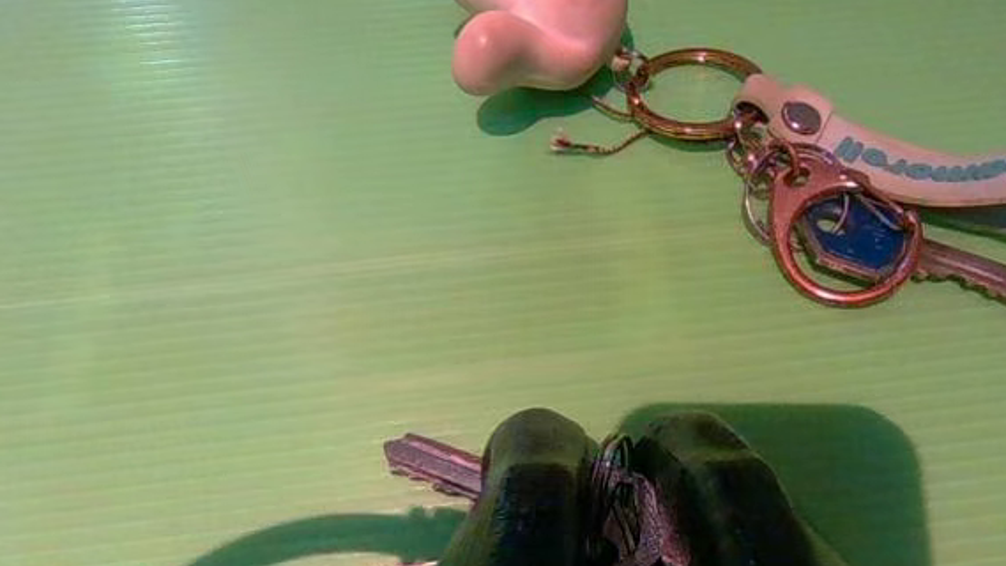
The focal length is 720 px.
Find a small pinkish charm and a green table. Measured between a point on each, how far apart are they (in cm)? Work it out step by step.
Small pinkish charm: at (538, 22), depth ≈ 12.0 cm
Green table: at (213, 234), depth ≈ 12.9 cm
Difference across the image ≈ 6.8 cm
Depth difference = 12.9 - 12.0 = 0.9 cm
Distance = √(difference across the image² + depth difference²) = √(6.8² + 0.9²) = 6.9 cm
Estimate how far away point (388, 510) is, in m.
0.11
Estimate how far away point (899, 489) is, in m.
0.11
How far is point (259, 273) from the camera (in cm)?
12.5
